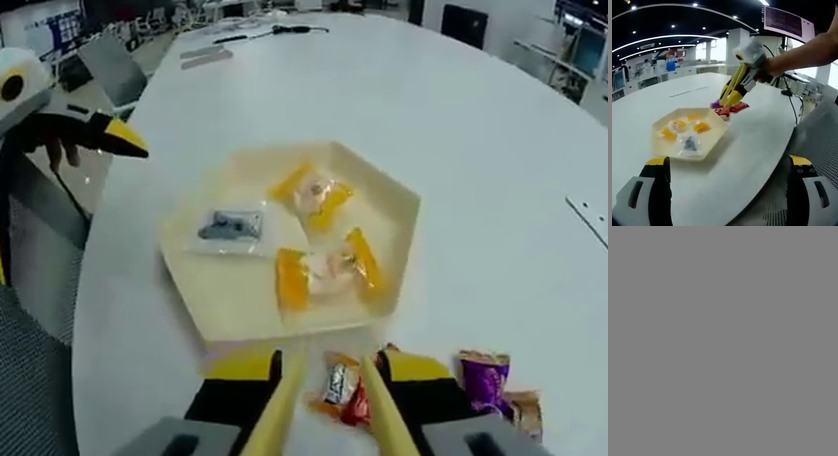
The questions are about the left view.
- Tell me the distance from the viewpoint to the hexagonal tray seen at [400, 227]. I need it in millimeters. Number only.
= 238
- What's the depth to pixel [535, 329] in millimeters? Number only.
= 175
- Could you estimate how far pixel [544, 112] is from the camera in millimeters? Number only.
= 471
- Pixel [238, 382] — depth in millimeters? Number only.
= 81
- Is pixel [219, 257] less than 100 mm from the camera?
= no
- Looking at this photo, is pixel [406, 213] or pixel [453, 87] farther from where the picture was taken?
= pixel [453, 87]
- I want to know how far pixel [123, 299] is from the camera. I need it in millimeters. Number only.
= 218
